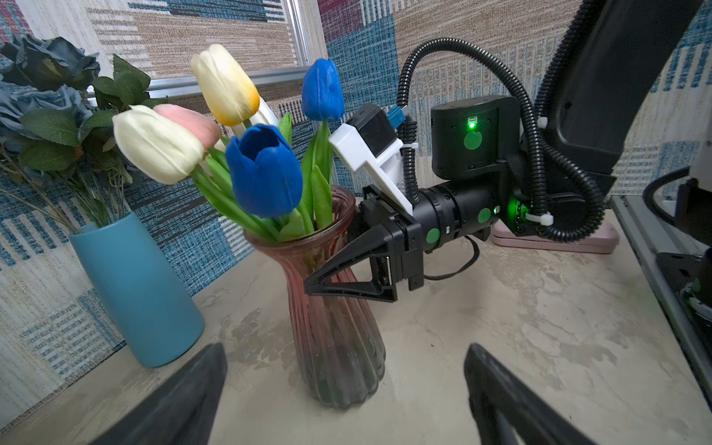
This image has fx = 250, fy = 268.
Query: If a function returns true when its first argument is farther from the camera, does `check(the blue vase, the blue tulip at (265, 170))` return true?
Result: Yes
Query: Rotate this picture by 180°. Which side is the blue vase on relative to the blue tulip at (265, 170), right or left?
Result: Right
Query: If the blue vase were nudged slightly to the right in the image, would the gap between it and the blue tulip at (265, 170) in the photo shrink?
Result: Yes
